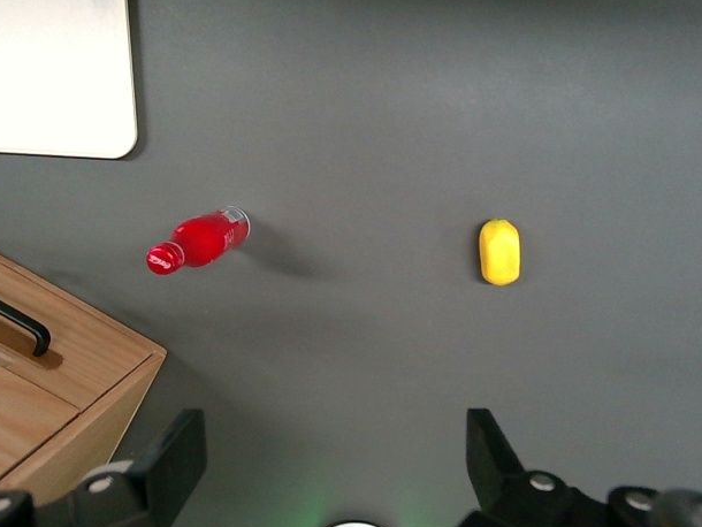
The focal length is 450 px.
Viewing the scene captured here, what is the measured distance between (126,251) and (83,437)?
241mm

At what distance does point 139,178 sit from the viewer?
1.879 ft

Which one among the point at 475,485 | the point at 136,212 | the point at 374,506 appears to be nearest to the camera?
the point at 475,485

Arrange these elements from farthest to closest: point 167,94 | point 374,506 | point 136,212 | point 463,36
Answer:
point 374,506
point 136,212
point 167,94
point 463,36

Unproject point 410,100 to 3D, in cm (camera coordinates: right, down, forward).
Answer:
(7.0, -19.3, 52.5)

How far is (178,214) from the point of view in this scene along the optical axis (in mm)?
581

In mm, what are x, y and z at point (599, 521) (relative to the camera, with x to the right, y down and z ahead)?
(51, 53, 89)

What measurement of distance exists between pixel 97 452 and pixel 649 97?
79.5cm

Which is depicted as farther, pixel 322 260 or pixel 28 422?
pixel 322 260

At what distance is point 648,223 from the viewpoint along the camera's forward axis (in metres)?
0.540

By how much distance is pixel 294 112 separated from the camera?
53.7 cm

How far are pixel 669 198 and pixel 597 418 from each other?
0.312m

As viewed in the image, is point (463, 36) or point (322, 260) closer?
point (463, 36)

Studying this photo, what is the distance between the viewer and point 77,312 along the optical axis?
0.596m

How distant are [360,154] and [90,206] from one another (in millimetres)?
363

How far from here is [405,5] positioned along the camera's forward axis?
19.65 inches

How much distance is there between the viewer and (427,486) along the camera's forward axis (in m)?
0.660

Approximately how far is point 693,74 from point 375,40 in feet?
1.196

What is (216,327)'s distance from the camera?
61.8cm

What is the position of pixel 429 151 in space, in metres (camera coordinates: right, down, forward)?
(0.096, -0.136, 0.538)

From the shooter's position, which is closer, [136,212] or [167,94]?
[167,94]

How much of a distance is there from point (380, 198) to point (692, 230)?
39.0cm

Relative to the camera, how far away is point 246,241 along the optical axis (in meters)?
0.584
